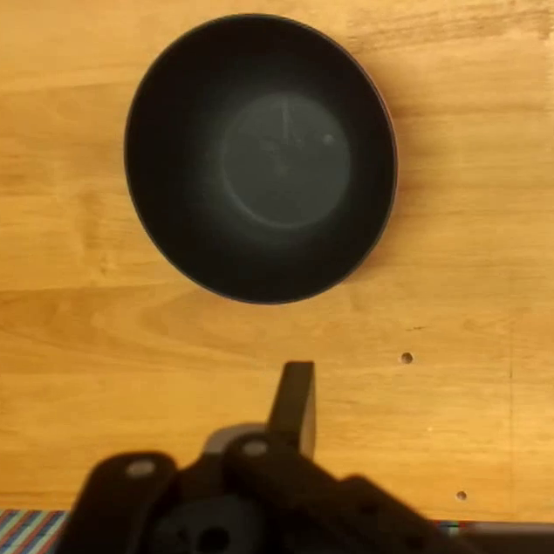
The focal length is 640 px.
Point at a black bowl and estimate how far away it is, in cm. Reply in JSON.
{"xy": [261, 167], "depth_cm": 46.6}
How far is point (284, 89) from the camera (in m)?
0.45
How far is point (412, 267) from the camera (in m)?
0.48
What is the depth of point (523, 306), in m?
0.48
